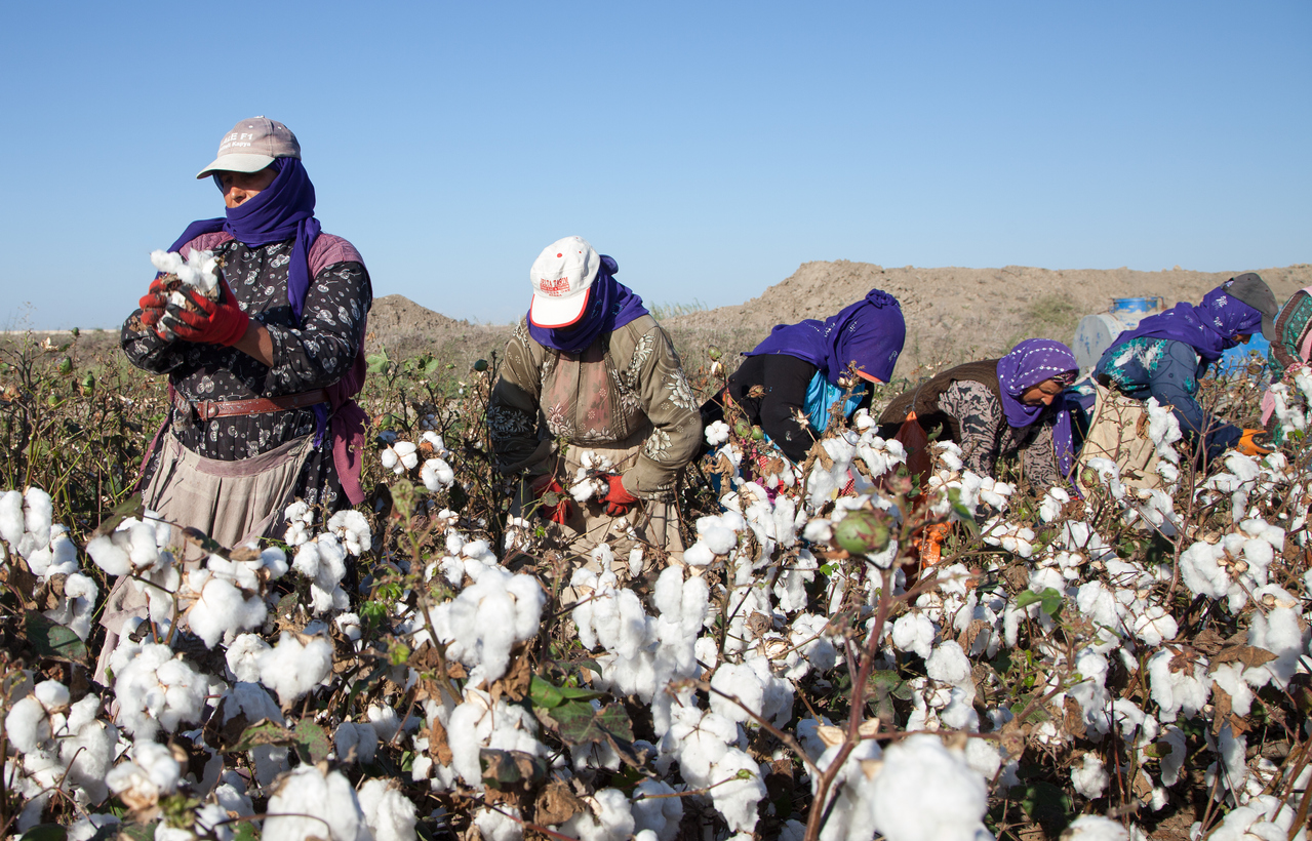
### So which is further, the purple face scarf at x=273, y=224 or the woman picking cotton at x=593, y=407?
woman picking cotton

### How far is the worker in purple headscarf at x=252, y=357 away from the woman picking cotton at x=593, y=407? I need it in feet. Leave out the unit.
3.3

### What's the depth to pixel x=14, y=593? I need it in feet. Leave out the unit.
5.3

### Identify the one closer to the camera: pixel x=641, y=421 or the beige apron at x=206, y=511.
beige apron at x=206, y=511

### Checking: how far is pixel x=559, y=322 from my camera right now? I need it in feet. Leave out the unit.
8.6

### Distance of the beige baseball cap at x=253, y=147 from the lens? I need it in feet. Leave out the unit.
7.6

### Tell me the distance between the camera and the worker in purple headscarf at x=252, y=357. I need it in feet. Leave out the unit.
7.1

